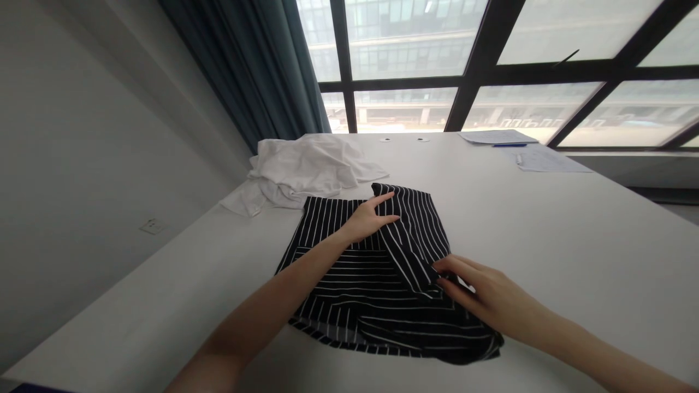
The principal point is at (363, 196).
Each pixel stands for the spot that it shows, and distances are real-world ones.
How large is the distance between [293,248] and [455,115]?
1497 mm

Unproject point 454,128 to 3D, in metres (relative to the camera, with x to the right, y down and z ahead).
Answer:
(0.689, -0.687, 1.298)

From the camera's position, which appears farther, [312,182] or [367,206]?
[312,182]

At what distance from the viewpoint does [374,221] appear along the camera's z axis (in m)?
0.28

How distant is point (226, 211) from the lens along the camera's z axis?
0.49 metres

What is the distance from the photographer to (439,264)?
0.725ft

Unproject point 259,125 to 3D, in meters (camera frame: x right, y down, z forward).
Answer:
(-0.756, -0.682, 1.241)

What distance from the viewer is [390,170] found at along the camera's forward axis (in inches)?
25.52

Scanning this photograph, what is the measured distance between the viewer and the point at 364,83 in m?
1.15

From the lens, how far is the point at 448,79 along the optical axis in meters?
1.11

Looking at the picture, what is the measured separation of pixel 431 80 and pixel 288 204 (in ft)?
4.44

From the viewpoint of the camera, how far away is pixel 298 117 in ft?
3.92

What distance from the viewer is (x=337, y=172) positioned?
0.58 meters

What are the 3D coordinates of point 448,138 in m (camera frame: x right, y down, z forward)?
(0.443, -0.400, 0.886)

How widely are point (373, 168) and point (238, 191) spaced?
462 millimetres

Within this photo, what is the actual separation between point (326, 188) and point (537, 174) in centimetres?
71.9

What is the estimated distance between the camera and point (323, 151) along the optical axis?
21.65 inches

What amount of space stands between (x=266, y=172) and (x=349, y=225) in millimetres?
367

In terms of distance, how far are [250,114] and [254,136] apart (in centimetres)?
18.7
